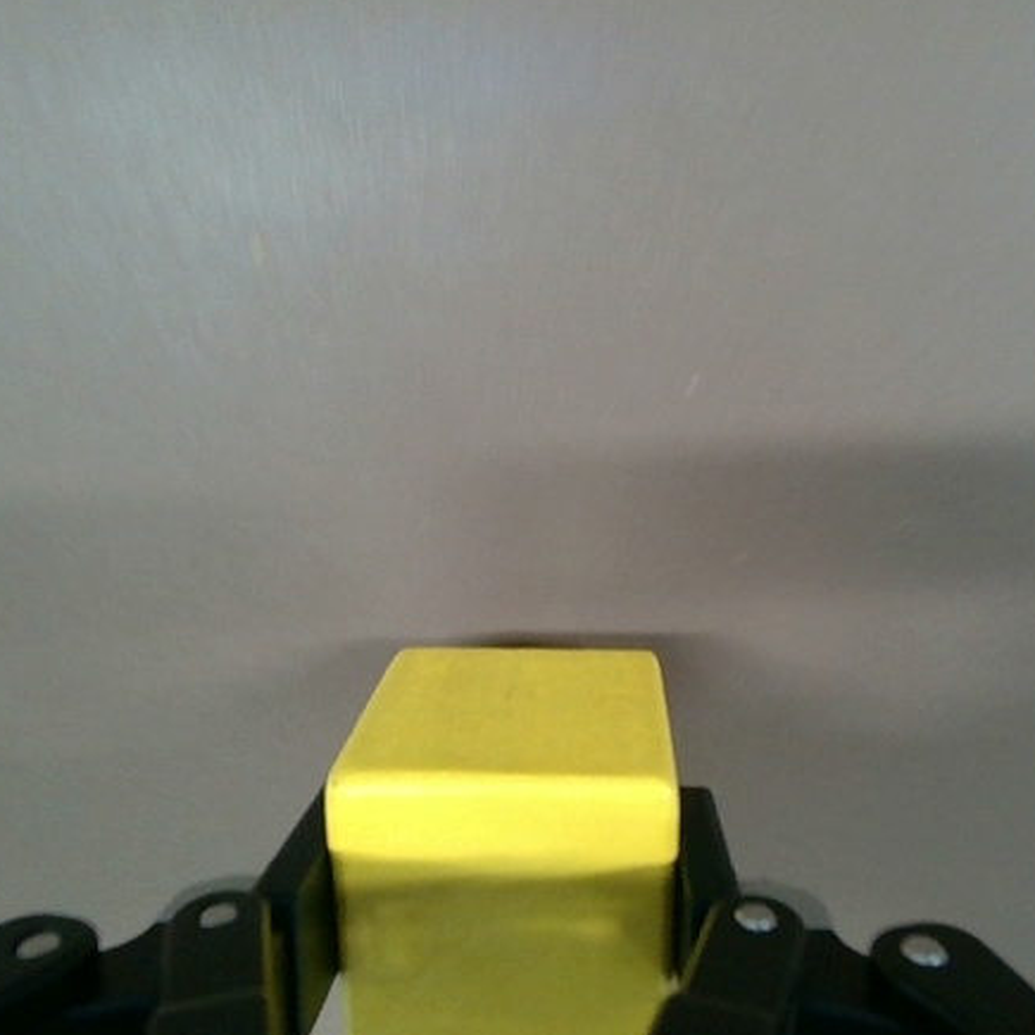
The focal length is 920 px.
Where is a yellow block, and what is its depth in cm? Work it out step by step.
Position in the image: (505, 779)
Opposite edges: (334, 857), (674, 857)
Span in the image = 674 − 334 = 340 px
Actual span ≈ 4.8 cm
Depth = focal length × actual span ÷ span in the image = 920 × 4.8 ÷ 340 = 13.0 cm
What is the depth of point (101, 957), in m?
0.114
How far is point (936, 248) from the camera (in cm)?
17.6
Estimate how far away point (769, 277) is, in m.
0.178
